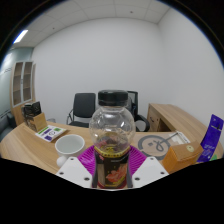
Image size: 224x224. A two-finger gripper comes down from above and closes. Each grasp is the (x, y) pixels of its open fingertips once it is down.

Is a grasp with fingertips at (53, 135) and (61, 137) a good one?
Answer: Yes

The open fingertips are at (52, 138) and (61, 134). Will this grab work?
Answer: No

